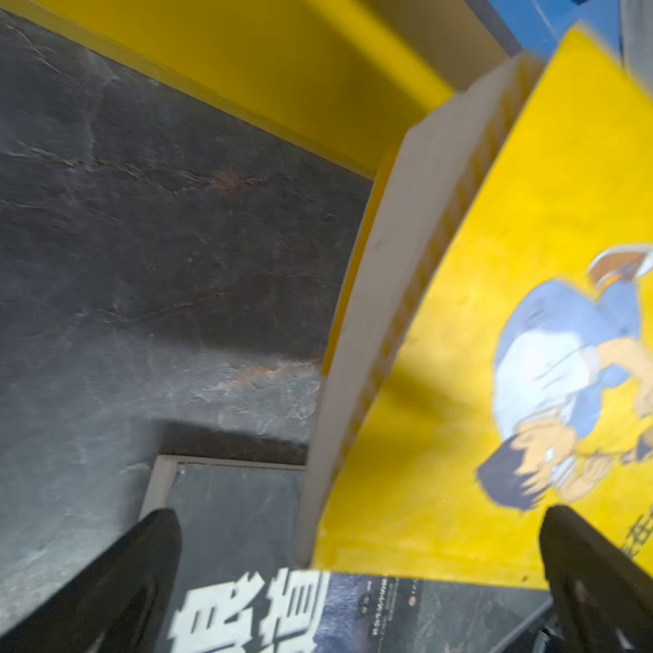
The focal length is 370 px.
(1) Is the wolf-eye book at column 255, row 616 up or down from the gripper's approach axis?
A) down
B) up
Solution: A
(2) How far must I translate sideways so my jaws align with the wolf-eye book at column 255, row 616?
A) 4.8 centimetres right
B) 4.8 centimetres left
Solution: B
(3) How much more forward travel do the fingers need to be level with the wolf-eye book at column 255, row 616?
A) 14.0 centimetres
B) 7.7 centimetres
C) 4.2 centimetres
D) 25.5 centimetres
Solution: C
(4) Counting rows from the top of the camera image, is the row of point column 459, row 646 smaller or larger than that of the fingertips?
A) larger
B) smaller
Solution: A
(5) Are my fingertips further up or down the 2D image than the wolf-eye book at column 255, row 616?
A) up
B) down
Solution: A
